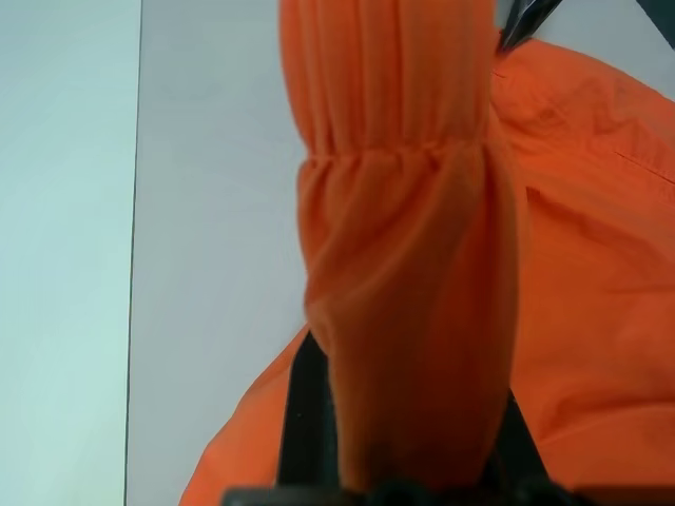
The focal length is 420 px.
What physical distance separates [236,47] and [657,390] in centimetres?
35.7

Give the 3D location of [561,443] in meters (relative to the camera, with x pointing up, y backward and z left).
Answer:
(-0.071, -0.154, -0.085)

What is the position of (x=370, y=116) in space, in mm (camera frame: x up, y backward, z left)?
(26, -77, -7)

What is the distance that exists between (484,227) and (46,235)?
34.2 cm

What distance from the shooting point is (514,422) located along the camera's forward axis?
0.07 metres

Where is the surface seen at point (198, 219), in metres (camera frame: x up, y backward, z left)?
(0.024, -0.282, 0.092)

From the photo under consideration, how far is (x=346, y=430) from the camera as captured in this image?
70 mm

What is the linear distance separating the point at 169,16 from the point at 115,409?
1.137 feet

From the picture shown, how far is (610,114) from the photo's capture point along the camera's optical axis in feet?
0.63

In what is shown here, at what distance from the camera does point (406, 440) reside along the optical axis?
2.72 inches

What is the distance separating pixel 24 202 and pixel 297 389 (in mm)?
361

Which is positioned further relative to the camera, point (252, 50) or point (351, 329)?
point (252, 50)

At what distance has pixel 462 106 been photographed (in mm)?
75

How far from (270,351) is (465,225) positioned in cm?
18.3

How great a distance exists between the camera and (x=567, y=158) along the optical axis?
0.646ft

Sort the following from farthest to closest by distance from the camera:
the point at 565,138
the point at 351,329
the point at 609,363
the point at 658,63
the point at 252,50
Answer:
the point at 252,50, the point at 658,63, the point at 565,138, the point at 609,363, the point at 351,329

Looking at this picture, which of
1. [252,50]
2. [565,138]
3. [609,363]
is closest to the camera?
[609,363]

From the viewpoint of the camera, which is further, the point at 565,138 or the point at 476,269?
the point at 565,138

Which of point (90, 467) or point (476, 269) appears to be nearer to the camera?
point (476, 269)

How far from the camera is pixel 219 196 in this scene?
0.28m

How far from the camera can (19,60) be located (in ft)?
1.37

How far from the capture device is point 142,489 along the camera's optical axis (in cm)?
22.4

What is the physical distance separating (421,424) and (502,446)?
0.01 metres
